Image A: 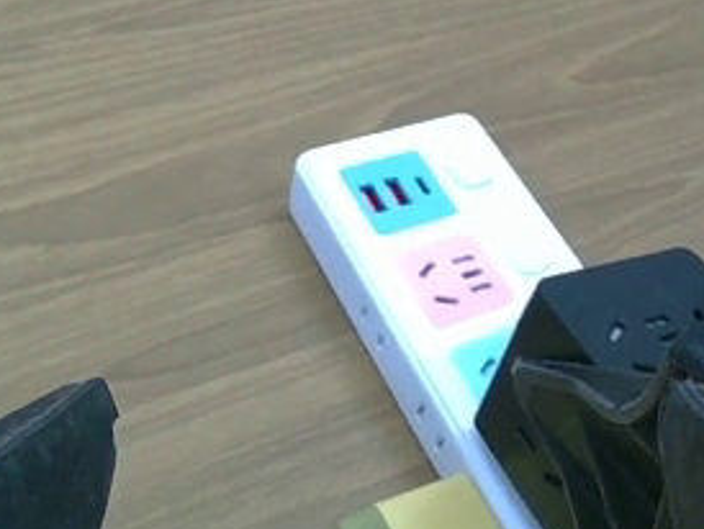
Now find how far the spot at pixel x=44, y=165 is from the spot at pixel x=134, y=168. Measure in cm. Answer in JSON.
{"estimate_cm": 3.3}
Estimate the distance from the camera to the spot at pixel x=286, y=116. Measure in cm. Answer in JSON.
{"estimate_cm": 42.2}
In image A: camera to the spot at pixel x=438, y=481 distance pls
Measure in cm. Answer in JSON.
{"estimate_cm": 30.0}
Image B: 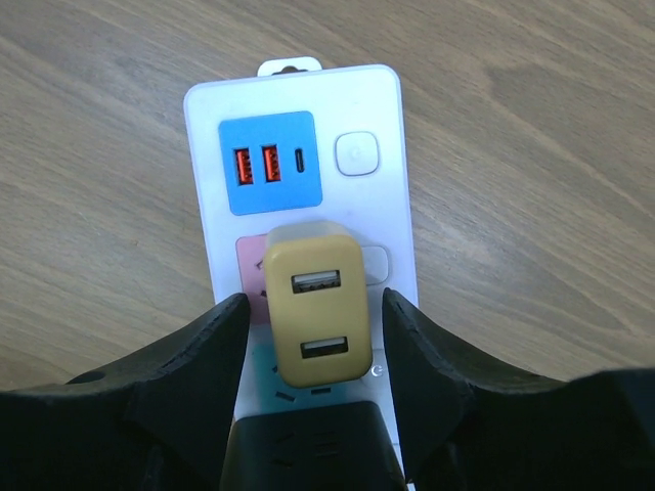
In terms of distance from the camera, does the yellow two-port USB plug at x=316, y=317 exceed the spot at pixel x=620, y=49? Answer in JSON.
{"estimate": false}
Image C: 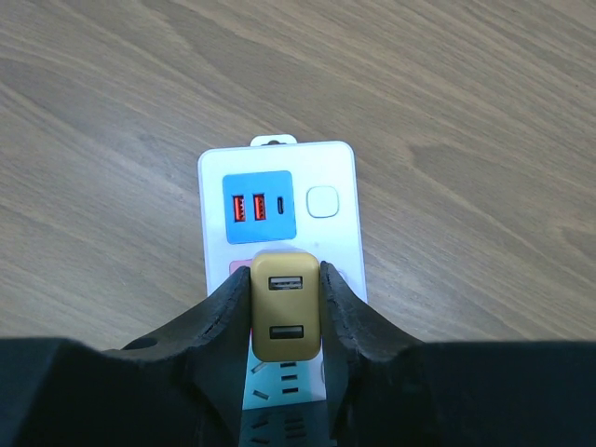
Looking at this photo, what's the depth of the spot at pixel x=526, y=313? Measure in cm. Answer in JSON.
{"estimate_cm": 21.6}
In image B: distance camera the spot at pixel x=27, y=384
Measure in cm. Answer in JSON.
{"estimate_cm": 18.4}
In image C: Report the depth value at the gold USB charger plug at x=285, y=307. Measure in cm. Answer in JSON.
{"estimate_cm": 14.3}
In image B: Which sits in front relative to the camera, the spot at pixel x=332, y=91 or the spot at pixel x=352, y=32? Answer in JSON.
{"estimate": "spot at pixel x=332, y=91"}
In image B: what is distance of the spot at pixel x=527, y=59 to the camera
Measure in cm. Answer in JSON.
{"estimate_cm": 17.6}
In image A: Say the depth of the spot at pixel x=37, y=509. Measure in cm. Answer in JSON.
{"estimate_cm": 12.4}
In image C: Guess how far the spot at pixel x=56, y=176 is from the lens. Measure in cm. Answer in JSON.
{"estimate_cm": 20.1}
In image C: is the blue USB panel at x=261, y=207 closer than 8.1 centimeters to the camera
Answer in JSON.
{"estimate": false}
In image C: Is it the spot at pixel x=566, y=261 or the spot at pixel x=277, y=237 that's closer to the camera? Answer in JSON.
{"estimate": "spot at pixel x=277, y=237"}
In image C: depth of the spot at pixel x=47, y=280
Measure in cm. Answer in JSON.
{"estimate_cm": 19.9}
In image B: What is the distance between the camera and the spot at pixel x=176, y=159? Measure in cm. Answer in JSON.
{"estimate_cm": 17.3}
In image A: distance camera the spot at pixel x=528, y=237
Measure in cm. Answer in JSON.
{"estimate_cm": 35.9}
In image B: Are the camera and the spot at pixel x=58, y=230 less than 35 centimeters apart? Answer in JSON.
{"estimate": true}
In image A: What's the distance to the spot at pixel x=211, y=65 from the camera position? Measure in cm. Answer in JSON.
{"estimate_cm": 43.4}
